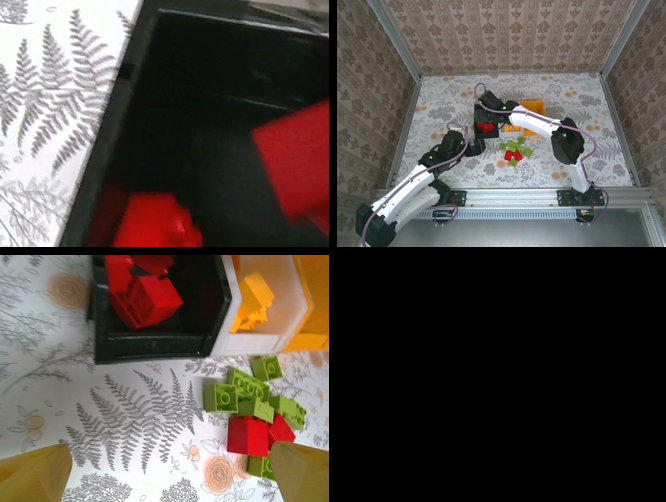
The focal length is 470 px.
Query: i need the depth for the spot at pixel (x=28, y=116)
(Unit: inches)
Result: approximately 11.0 in
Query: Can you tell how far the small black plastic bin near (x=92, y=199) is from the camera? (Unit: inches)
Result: approximately 6.5 in
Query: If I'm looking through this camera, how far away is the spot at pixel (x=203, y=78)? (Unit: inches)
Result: approximately 8.8 in
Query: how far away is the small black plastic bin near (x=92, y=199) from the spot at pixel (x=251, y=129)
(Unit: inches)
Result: approximately 3.9 in
